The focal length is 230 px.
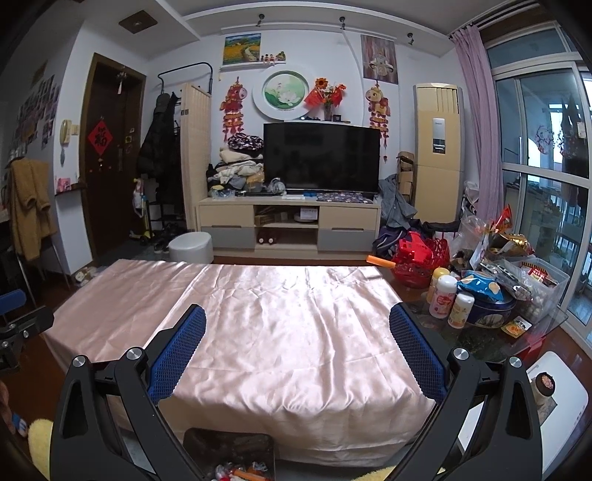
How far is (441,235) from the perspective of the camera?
1572mm

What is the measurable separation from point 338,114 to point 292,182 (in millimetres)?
860

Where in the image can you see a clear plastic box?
(544, 281)

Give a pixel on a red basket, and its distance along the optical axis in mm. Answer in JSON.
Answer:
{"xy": [421, 259], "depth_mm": 624}

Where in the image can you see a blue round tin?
[488, 315]

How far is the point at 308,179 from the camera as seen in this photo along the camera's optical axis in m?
2.034

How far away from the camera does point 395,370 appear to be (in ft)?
1.145

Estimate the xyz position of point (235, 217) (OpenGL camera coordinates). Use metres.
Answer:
(-0.478, 0.213, -1.785)

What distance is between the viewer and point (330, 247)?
6.012ft

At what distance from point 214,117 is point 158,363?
8.120 ft

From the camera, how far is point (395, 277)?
0.679 metres

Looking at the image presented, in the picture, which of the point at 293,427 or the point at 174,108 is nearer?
the point at 293,427

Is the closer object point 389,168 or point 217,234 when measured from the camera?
point 217,234

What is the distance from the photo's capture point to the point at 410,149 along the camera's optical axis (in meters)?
2.041

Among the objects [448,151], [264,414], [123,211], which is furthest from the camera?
[123,211]

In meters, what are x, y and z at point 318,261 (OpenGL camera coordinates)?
(0.188, -0.147, -1.831)

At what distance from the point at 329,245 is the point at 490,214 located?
55.30 inches

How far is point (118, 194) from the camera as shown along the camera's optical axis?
6.660ft

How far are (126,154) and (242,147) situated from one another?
1537mm

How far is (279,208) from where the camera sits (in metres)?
1.896
